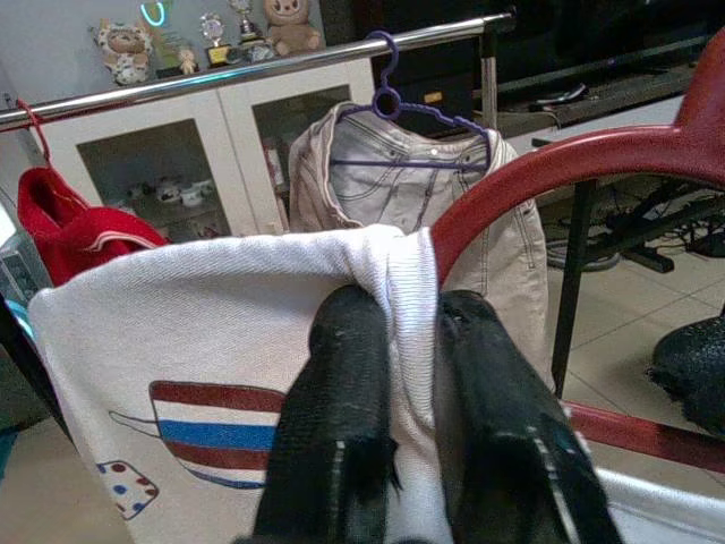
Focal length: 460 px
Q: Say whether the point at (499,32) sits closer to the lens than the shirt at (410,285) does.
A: no
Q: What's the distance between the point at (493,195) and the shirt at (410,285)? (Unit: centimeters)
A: 2.4 cm
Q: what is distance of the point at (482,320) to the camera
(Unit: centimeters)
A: 8.1 cm
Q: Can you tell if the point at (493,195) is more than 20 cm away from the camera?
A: no
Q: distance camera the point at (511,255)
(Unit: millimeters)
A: 639 mm
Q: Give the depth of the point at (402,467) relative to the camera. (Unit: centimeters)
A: 9.2 cm
